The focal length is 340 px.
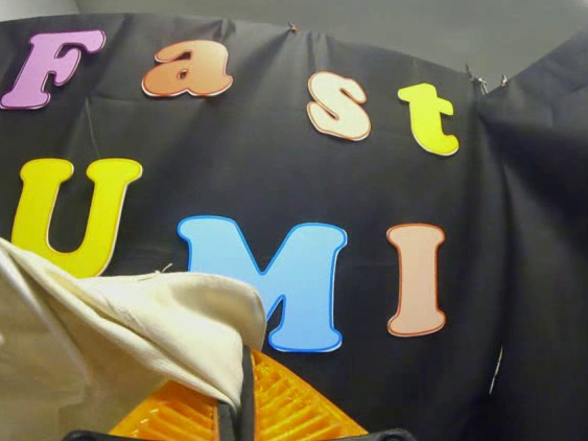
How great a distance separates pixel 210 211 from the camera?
62.7cm

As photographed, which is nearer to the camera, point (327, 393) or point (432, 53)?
point (327, 393)

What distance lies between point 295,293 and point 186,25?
0.859m

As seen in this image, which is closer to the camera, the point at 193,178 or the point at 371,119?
the point at 193,178

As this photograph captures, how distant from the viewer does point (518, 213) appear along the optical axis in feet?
2.630

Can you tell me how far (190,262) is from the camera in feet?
1.918

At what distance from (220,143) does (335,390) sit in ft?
2.076

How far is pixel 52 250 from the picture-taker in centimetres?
51.2

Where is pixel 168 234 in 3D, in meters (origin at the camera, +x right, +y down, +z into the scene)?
(-0.232, 0.032, 0.589)

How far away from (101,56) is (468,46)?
8.672 ft

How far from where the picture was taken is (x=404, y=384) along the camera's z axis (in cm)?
65.2

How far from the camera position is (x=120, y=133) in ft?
2.045

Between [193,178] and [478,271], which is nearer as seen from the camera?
[193,178]

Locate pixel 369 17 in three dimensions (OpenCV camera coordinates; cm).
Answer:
(62.7, -165.5, 198.1)

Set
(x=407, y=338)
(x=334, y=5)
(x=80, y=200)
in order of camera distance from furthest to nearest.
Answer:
(x=334, y=5), (x=407, y=338), (x=80, y=200)

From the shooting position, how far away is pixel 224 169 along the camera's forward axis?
66.1 cm

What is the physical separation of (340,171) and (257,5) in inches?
79.84

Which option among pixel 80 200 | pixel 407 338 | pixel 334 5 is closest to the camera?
pixel 80 200

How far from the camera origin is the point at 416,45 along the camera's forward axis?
219.9 cm

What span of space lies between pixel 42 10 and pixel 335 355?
2.747 m

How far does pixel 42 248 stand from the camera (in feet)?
1.658

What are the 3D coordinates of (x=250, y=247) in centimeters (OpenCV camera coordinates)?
(-8.2, 5.8, 62.9)

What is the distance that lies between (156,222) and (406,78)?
2.904ft
